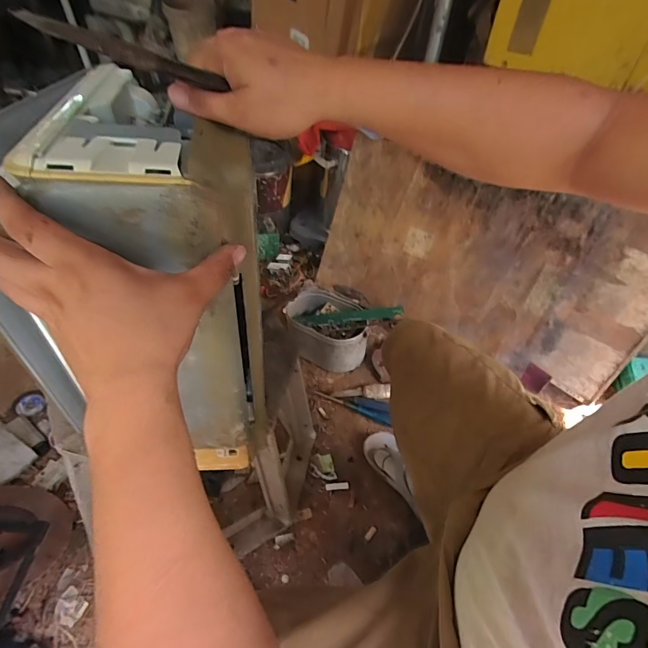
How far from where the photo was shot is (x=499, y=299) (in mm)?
1079

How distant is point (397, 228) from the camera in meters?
1.179

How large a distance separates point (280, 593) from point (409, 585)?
0.447 feet

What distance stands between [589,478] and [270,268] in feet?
3.950

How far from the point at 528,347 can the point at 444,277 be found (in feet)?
0.996

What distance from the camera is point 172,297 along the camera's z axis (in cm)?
23.9

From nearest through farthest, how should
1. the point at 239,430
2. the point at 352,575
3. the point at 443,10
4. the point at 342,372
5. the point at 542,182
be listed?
the point at 542,182, the point at 239,430, the point at 352,575, the point at 342,372, the point at 443,10

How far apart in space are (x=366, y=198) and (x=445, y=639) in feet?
3.605

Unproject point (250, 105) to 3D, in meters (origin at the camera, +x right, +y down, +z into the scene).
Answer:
(-0.054, -0.161, 0.284)

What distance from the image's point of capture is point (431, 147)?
1.024 feet

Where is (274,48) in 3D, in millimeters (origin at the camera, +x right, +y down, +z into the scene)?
(-36, -201, 282)

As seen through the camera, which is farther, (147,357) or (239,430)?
(239,430)

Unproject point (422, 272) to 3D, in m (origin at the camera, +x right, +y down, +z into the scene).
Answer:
(0.299, -0.158, 1.173)

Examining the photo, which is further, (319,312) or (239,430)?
(319,312)

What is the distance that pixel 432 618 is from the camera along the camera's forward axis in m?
0.363

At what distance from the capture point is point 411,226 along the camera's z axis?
115.8 centimetres

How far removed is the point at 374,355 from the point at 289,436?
0.334 meters

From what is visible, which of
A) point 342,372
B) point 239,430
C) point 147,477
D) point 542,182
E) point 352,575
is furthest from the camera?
point 342,372

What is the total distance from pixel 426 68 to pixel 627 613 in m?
0.346

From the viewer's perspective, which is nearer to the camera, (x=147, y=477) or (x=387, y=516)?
(x=147, y=477)

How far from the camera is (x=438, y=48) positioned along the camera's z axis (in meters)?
1.318

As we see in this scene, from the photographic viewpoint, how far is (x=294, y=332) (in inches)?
41.35

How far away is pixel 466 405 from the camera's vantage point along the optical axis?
0.492m
